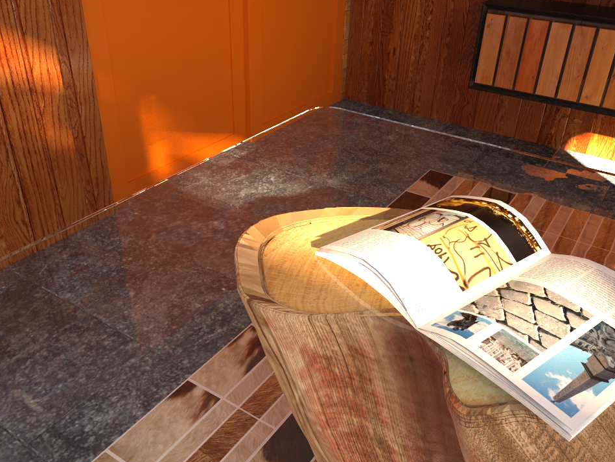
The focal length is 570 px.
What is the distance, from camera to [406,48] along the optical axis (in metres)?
3.17

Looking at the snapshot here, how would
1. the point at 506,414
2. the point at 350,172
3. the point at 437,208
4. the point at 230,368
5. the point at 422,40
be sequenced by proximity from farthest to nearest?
1. the point at 422,40
2. the point at 350,172
3. the point at 437,208
4. the point at 230,368
5. the point at 506,414

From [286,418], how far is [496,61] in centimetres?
242

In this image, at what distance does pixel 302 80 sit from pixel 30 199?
1.65 m

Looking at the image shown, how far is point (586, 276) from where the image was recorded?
0.80m

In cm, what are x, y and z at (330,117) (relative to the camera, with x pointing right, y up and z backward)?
(6, 27, -139)

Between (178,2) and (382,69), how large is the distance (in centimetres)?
142

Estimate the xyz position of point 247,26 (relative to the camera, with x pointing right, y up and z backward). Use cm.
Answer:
(-27, 91, -257)

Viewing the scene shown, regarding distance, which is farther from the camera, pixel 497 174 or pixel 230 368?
pixel 497 174

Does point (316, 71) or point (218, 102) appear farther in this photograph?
point (316, 71)

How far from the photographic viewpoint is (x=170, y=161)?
8.09 ft

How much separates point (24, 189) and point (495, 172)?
4.84 feet

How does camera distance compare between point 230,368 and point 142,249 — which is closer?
point 230,368

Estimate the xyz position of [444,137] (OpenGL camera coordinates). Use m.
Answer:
(0.31, 0.21, -1.30)

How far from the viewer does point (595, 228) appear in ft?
3.16

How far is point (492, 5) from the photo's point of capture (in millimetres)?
2556

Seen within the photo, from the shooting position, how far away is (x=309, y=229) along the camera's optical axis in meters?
0.93

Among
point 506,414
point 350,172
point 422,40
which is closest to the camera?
point 506,414

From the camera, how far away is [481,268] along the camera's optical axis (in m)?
0.82

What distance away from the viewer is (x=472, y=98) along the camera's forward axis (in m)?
3.08

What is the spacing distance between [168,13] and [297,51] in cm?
90

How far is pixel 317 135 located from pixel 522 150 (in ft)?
6.39

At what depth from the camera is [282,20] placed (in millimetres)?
2778
